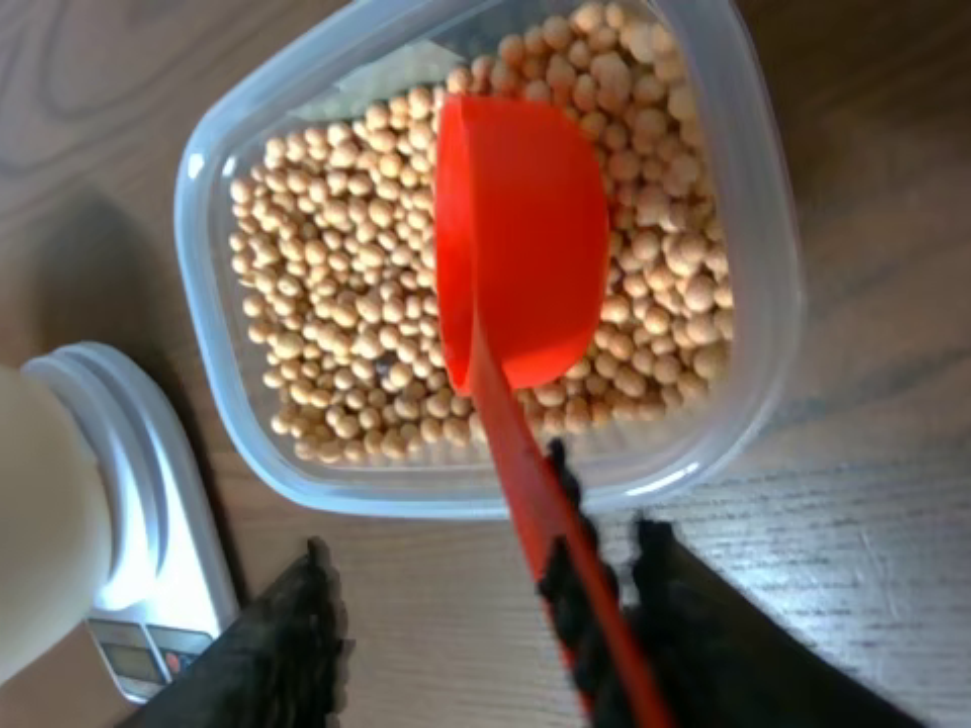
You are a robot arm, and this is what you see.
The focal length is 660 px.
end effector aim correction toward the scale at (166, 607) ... Left by 15.8 cm, down by 19.2 cm
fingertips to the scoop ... 7.0 cm
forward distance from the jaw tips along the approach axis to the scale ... 18.8 cm
